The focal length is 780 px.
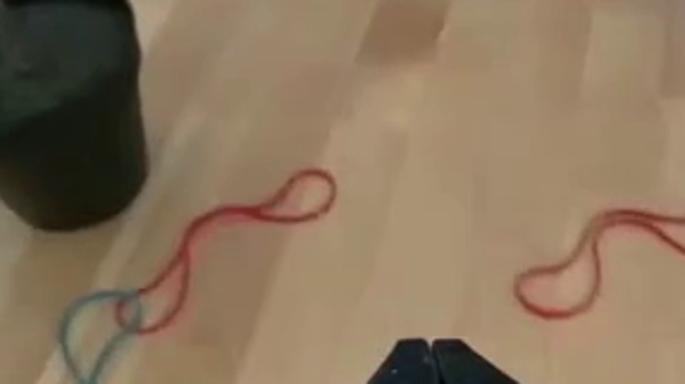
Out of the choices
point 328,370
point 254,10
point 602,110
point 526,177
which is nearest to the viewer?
point 328,370

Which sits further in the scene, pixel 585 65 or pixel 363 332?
pixel 585 65

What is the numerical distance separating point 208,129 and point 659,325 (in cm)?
27.4

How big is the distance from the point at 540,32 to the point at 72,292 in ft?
1.083

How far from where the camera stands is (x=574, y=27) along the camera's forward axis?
509 millimetres

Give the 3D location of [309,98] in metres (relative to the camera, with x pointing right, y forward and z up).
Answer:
(-0.021, 0.481, 0.057)

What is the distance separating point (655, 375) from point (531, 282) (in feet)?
0.236

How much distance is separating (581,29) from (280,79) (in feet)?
0.645

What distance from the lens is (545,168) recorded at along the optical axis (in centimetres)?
43.2

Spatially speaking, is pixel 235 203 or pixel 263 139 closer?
pixel 235 203

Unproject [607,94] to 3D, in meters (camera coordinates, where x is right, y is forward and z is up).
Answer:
(0.158, 0.467, 0.058)

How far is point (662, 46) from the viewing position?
1.615 ft

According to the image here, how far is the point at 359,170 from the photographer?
440 mm

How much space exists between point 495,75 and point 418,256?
147mm

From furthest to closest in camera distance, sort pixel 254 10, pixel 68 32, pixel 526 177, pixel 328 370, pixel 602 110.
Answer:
pixel 254 10 > pixel 602 110 > pixel 526 177 > pixel 68 32 > pixel 328 370

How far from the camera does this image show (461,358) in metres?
0.096

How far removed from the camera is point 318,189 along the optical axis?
1.423ft

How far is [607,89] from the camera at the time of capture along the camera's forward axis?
47.0cm

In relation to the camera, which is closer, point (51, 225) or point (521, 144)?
point (51, 225)

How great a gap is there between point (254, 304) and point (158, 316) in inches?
1.91

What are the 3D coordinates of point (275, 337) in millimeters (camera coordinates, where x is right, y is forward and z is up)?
(-32, 372, -71)

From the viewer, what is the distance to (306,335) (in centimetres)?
37.2

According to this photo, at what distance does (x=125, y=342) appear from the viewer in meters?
0.377
